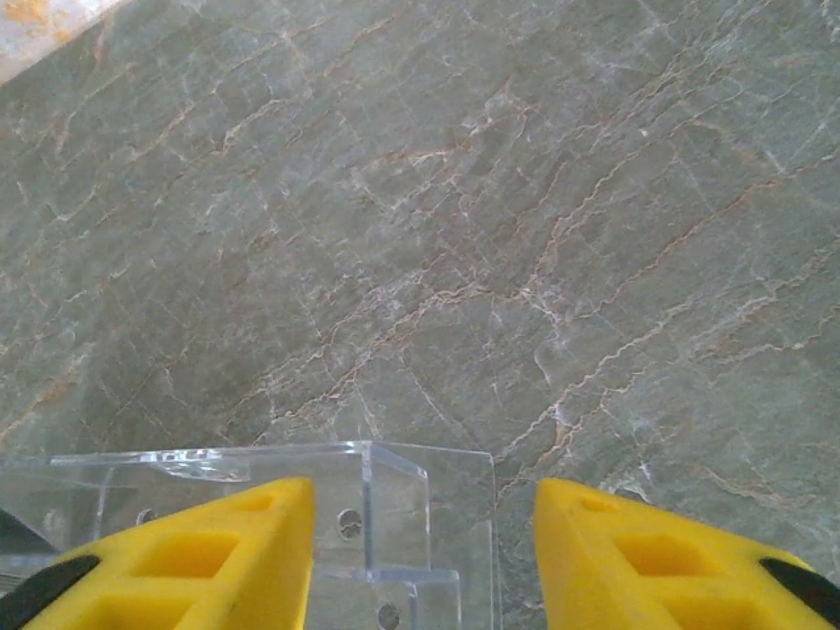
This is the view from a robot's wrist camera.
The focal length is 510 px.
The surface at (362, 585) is 0 millimetres above the counter.
